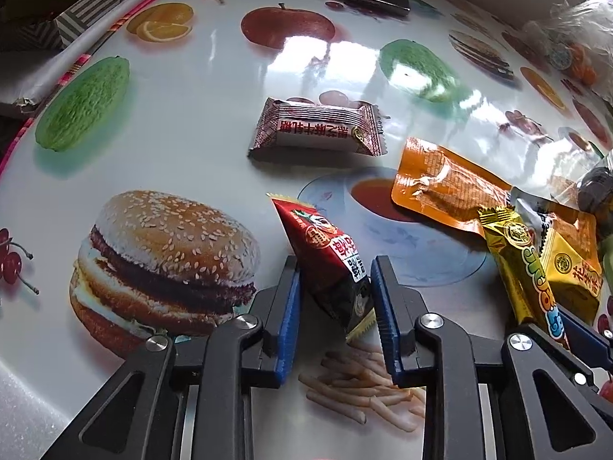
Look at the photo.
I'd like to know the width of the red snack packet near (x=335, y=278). Maybe 0.023 m.
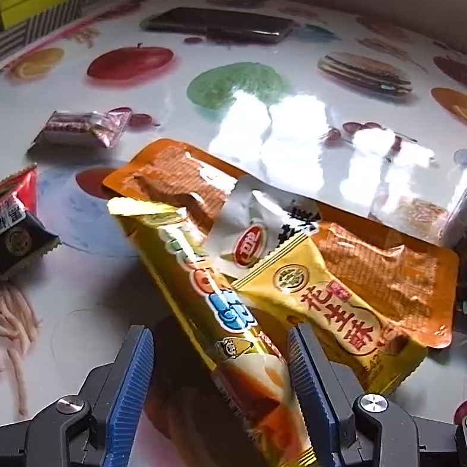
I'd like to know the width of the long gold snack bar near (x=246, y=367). Maybe 0.024 m.
